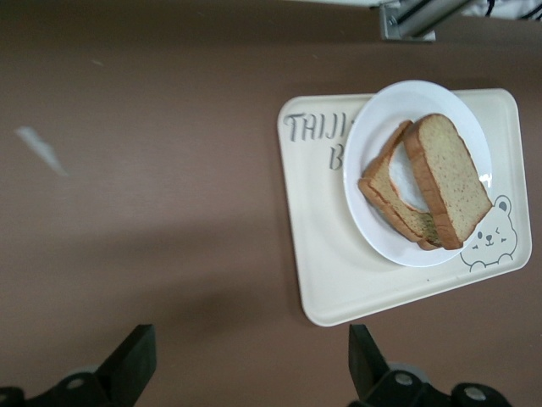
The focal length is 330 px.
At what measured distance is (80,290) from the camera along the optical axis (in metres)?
0.309

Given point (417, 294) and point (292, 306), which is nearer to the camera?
point (292, 306)

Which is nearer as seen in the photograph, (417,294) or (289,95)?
(289,95)

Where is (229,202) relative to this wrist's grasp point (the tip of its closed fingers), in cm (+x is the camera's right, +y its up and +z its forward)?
(-3.7, 6.8, 19.1)

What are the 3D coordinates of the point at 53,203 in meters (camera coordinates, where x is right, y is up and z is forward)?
(-0.204, 0.004, 0.302)

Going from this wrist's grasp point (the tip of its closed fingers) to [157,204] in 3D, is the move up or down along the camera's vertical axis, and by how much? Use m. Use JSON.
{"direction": "up", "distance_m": 0.065}

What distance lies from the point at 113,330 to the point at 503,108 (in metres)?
0.587

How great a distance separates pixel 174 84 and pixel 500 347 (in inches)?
22.63

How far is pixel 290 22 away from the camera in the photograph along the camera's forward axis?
37.8cm

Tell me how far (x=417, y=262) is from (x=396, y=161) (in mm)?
140

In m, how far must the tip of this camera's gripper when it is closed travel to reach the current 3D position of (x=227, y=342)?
0.212

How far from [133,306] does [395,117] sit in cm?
37.5

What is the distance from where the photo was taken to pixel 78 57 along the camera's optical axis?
308 millimetres

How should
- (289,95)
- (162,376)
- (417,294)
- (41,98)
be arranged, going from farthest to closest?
(417,294)
(289,95)
(162,376)
(41,98)

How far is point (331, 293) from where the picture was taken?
0.393m

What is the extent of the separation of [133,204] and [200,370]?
186 mm

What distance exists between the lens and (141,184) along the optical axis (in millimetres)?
326

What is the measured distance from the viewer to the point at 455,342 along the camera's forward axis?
1.500ft

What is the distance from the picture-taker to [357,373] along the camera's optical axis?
13.2 centimetres

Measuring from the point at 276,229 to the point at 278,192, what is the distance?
4.1 centimetres

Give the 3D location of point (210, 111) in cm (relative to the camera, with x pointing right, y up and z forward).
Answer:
(-6.7, 10.2, 34.8)

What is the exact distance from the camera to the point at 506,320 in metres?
0.490

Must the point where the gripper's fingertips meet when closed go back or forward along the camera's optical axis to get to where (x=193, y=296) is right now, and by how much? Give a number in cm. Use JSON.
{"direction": "forward", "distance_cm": 17.9}

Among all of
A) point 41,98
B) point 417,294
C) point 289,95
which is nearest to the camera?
point 41,98

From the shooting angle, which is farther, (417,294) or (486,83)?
(486,83)

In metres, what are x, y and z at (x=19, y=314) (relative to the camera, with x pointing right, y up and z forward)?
(-0.229, -0.096, 0.294)

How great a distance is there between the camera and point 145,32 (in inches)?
12.90
